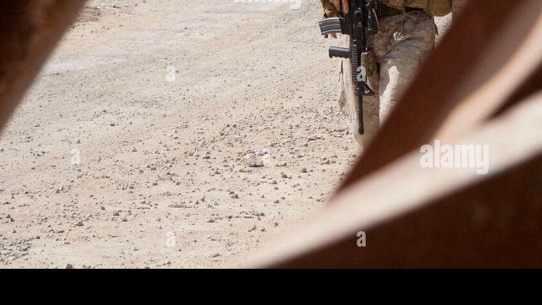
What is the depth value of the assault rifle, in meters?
4.87 m.
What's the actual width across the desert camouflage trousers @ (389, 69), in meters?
0.34 m.
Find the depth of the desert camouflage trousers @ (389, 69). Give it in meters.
4.84 m.
